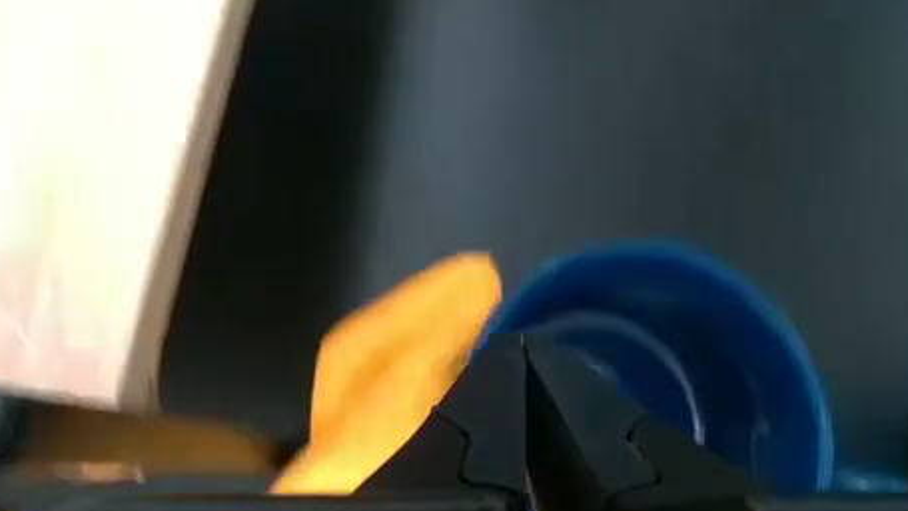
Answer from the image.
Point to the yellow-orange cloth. (388, 366)
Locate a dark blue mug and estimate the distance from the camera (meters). (677, 356), 0.238 m
